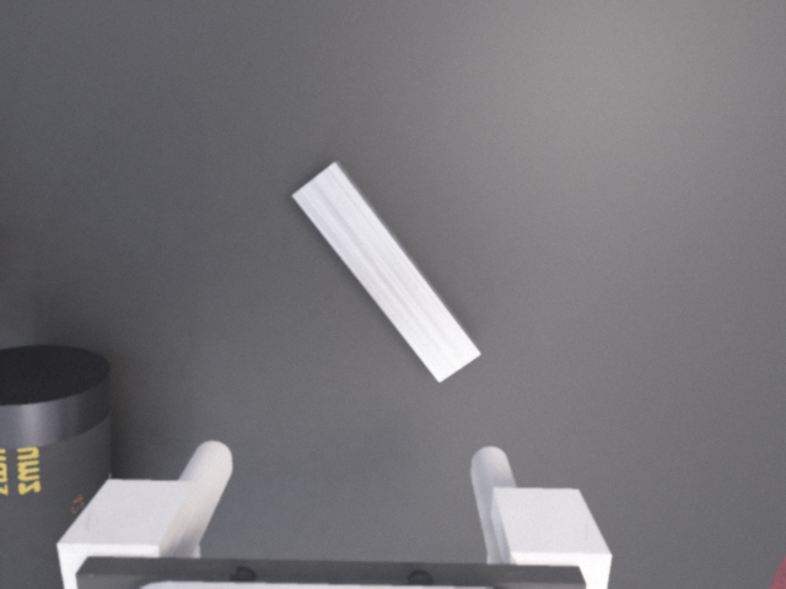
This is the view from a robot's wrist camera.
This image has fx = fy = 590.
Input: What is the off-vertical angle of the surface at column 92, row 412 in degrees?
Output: 13
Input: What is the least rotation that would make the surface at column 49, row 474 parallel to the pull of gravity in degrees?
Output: 50
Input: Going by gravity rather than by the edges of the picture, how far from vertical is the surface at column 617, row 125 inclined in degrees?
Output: 90
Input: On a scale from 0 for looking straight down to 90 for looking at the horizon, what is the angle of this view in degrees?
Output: 16
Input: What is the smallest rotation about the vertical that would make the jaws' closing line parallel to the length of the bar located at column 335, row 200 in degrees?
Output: 52
